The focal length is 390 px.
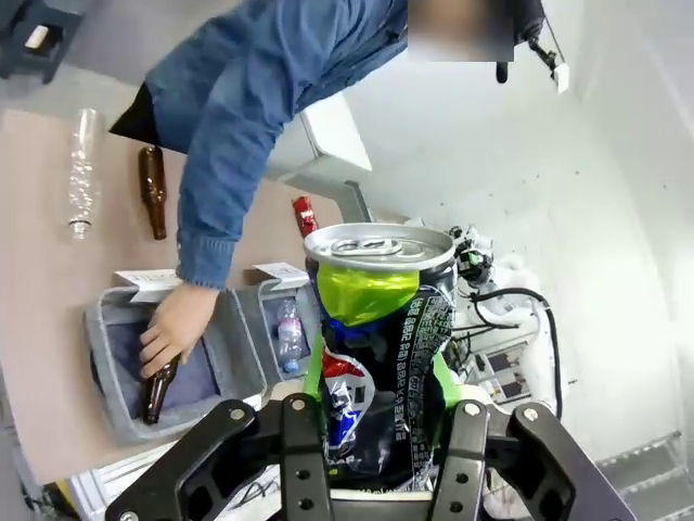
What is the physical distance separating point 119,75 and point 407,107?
7.801ft

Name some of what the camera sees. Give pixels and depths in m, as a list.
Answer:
- dark dented can [380,255]: 0.119 m

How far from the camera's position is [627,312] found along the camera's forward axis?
3.022 metres

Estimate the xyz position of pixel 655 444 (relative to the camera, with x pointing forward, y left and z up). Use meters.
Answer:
(2.812, -3.152, -1.817)

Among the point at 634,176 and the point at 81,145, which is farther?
the point at 634,176

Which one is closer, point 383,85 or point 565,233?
point 383,85

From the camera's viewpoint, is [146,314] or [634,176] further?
[634,176]

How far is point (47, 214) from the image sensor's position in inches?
19.90

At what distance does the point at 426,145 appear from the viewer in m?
3.844

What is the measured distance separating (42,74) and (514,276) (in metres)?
2.194

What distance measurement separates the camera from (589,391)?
10.449 feet

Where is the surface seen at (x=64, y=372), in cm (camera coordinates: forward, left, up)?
(45.7, 41.4, -15.6)

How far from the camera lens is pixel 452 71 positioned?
9.350 feet

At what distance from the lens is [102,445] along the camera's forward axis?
0.464 metres

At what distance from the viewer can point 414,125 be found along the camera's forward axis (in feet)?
11.592

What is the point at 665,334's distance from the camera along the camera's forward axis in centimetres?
280.9

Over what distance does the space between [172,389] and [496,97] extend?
360.0 centimetres

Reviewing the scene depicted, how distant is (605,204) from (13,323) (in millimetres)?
3989
